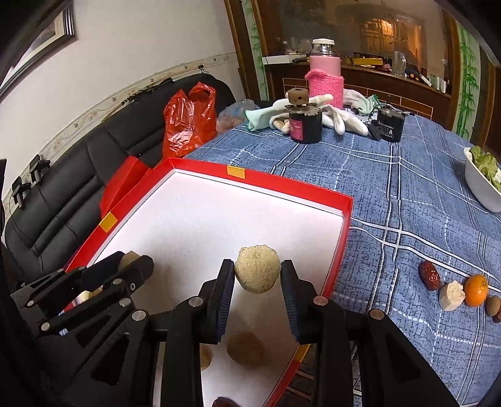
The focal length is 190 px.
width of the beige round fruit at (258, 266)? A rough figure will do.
Roughly 3 centimetres.

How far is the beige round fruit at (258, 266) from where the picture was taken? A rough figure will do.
11 centimetres, roughly.

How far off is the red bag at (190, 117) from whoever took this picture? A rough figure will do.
Looks like 70 centimetres.

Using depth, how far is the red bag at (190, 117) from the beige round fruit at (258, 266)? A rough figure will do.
79 centimetres or so.

